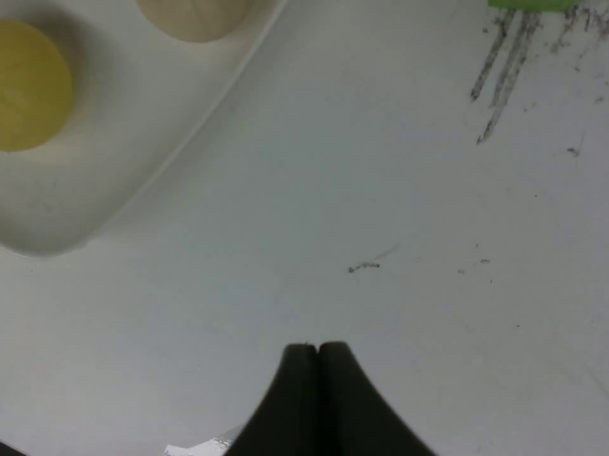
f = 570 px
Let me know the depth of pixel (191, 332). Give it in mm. 297
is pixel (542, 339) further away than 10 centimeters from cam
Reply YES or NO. YES
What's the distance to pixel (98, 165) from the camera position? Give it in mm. 278
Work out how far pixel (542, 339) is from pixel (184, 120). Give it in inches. 8.4
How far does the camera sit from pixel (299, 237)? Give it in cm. 28.9
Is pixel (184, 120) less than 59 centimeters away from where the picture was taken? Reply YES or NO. YES
